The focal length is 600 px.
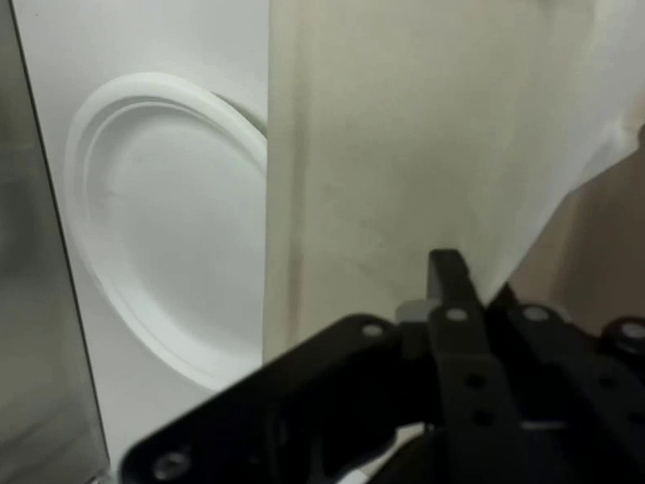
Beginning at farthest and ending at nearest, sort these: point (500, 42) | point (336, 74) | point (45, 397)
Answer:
point (45, 397)
point (336, 74)
point (500, 42)

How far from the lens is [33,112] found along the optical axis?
45.2 centimetres

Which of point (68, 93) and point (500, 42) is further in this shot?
point (68, 93)

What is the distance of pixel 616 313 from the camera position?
233 millimetres

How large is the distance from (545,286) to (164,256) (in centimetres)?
27.0

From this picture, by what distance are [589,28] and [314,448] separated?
101 mm

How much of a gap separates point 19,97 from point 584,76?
1.379ft

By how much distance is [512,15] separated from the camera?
0.13 meters

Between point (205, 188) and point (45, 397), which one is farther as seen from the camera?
point (45, 397)

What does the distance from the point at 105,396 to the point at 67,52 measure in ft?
1.05

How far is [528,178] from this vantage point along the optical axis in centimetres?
14.2

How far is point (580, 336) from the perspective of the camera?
0.394 ft

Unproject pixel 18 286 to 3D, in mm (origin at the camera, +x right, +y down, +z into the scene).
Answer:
(-243, 35, 493)

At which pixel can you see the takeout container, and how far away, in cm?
[427, 139], 15.9 cm

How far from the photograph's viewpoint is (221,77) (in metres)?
0.33

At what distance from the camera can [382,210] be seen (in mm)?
177

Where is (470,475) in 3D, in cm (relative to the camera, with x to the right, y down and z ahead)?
(1.8, 2.9, 7.4)

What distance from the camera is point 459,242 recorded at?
0.534 feet

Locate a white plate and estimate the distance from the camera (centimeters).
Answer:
(174, 220), 40.3 centimeters
